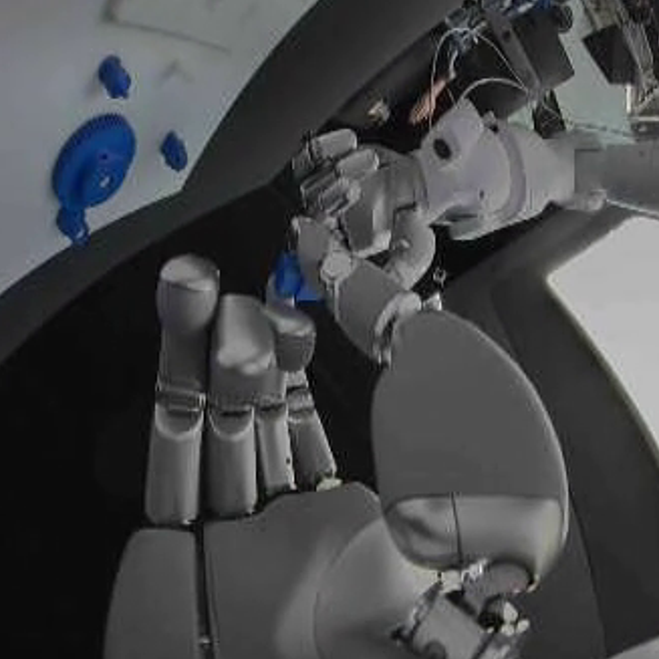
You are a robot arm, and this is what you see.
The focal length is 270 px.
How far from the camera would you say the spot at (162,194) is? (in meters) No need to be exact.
approximately 0.26 m
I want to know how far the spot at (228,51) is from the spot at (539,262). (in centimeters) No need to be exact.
approximately 261 cm
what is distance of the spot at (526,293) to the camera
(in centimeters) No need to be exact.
approximately 187 cm
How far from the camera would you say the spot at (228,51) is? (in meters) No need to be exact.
approximately 0.16 m
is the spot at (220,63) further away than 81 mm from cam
yes
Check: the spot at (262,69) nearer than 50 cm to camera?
yes
